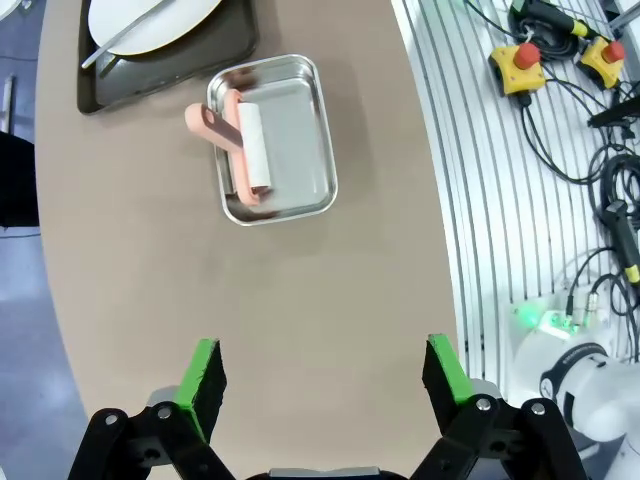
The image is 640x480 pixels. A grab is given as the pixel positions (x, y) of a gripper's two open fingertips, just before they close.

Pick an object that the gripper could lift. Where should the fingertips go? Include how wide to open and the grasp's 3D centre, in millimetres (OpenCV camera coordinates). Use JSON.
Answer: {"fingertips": [[255, 56], [268, 91]], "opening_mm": 52, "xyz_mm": [-69, -208, 402]}

